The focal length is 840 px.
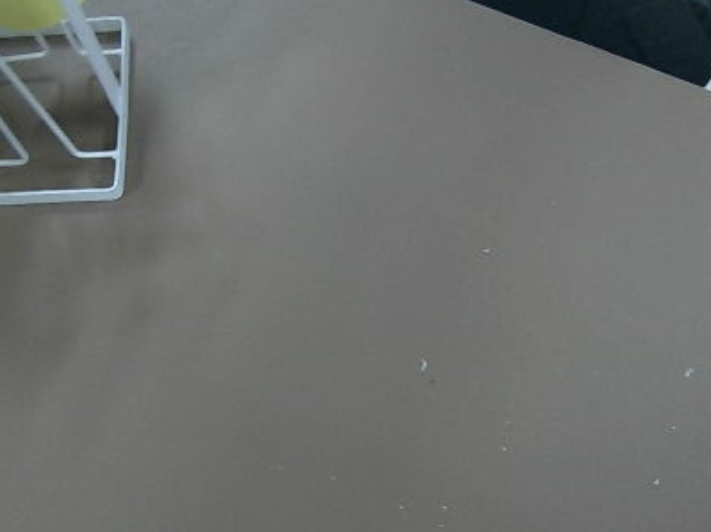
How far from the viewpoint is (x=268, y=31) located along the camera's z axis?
23.48 inches

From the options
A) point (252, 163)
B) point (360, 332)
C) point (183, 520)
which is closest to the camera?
point (183, 520)

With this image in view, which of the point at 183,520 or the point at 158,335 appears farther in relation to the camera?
the point at 158,335

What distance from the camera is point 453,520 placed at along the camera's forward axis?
487 mm

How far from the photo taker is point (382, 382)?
0.514m

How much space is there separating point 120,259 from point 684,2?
40.7 cm

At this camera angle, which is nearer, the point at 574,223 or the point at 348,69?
the point at 574,223

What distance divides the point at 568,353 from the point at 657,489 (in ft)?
0.309

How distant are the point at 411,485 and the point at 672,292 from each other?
0.207m

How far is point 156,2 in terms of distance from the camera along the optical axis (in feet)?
1.983

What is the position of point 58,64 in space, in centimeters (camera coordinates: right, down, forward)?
(-20.3, -13.9, 58.7)

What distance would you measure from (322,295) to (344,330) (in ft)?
0.086

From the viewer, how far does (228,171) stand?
22.09 inches

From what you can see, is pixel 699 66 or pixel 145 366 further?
pixel 699 66

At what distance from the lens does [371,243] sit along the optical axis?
1.784 ft

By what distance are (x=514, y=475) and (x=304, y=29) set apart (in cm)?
33.4

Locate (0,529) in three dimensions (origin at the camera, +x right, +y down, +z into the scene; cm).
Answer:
(-19.9, 14.8, 48.7)

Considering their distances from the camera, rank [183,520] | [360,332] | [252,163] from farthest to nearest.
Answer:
[252,163] → [360,332] → [183,520]

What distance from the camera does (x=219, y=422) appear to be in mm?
506

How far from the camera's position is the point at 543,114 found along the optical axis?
57.4 cm

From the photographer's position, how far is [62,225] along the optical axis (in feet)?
1.800

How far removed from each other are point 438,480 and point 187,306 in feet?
0.613

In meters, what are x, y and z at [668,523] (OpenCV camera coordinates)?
(0.183, 0.151, 0.485)
